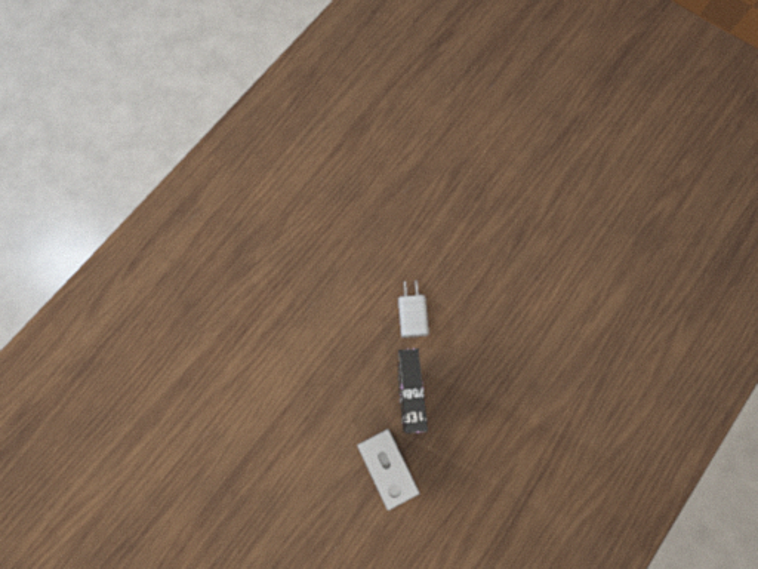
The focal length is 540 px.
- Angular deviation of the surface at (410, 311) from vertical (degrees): 89
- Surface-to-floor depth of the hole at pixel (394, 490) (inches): 0.2
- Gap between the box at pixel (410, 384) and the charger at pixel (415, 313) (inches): 1.3
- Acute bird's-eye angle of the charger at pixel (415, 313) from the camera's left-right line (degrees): 86
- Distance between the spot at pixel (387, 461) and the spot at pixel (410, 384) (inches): 4.0
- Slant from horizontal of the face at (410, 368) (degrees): 0
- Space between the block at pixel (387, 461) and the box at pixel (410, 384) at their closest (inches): 0.5
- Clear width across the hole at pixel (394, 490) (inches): 0.5
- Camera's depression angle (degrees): 75
